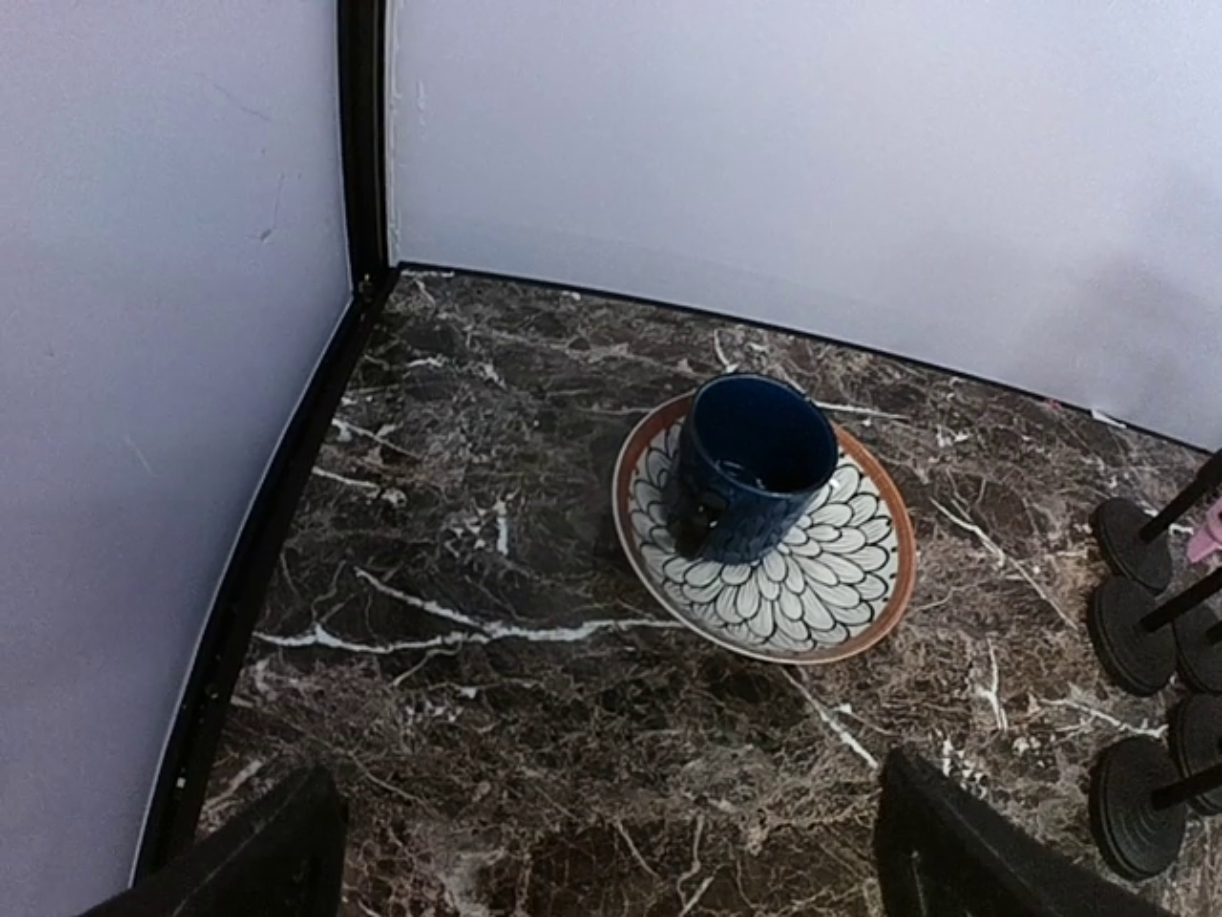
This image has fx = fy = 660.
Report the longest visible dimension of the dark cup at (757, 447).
I'd say 11.1 centimeters.
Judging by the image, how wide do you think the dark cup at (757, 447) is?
I'd estimate 7.7 centimeters.
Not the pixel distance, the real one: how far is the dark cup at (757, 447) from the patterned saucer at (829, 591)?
I get 10.4 centimeters.
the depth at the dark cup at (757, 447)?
About 40.7 centimeters from the camera.
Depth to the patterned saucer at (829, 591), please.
It's roughly 39.6 centimeters from the lens.
